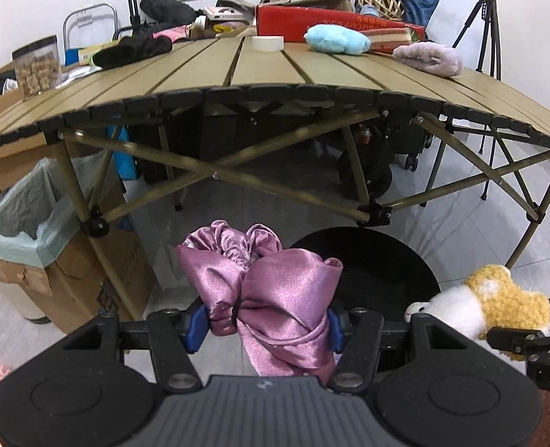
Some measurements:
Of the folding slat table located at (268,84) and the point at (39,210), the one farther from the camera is the point at (39,210).
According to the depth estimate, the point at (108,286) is 44.3 centimetres from the camera.
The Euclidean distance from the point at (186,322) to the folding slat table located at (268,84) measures 16.0 centimetres.
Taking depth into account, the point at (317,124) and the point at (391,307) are 30.0 centimetres apart.
